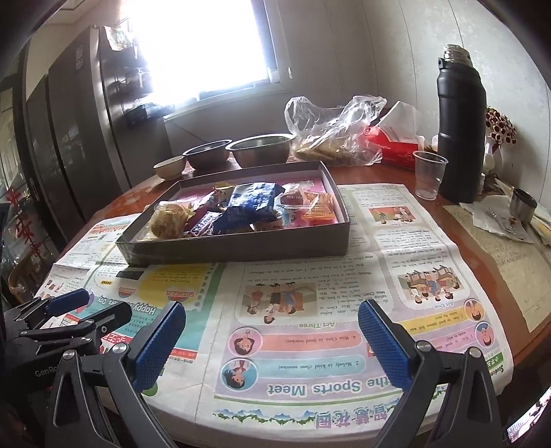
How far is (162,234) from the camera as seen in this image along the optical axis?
230mm

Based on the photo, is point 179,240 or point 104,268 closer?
point 179,240

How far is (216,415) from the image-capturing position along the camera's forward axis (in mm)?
103

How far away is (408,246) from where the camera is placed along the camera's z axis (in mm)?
207

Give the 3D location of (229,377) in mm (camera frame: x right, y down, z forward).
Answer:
(-31, 99, 128)

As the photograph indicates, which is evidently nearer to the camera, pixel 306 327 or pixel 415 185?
pixel 306 327

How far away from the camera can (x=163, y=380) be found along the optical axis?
125 mm

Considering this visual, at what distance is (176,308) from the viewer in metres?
0.098

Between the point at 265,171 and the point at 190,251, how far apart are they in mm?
234

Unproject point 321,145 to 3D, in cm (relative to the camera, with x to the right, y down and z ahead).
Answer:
(10.3, -20.5, 41.3)

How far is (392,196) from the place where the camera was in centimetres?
30.1

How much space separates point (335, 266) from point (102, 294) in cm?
29.7

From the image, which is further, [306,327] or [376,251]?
[376,251]

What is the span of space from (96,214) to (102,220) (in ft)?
0.386

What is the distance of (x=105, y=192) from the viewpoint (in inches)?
32.94

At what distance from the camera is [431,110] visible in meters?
0.637

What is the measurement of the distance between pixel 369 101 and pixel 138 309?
44.7 centimetres

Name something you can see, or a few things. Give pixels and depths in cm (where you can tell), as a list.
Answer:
- clear-wrapped brown pastry [169, 221]
- red tissue box [393, 145]: 40.2 cm
- shallow grey box [241, 248]: 21.6 cm
- blue packet [253, 200]: 22.0 cm
- black thermos [460, 128]
- clear cup [429, 174]
